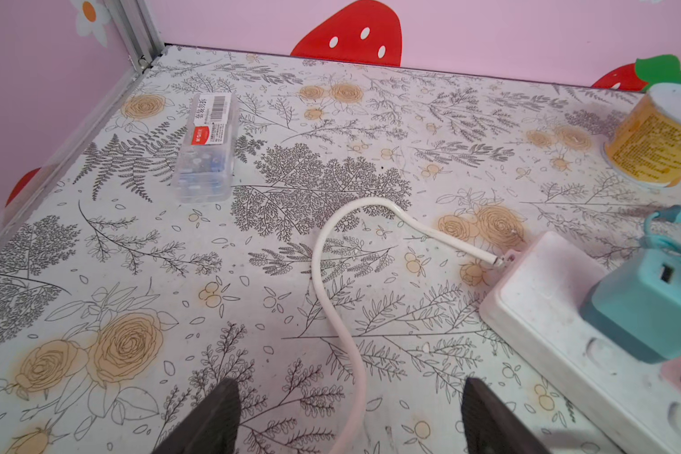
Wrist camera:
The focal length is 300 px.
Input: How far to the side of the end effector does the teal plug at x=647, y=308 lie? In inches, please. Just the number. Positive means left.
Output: -5.8
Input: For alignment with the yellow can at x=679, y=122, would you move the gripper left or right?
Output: right
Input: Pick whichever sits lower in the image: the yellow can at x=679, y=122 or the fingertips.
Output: the fingertips
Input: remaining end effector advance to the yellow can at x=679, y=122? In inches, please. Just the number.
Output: 7.9
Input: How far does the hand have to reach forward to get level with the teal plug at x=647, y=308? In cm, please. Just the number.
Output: 5.1
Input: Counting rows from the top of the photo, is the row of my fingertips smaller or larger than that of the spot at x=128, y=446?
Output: smaller
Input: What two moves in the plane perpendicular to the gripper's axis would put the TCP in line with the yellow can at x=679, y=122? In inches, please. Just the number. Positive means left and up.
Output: [-11.2, 1.7]
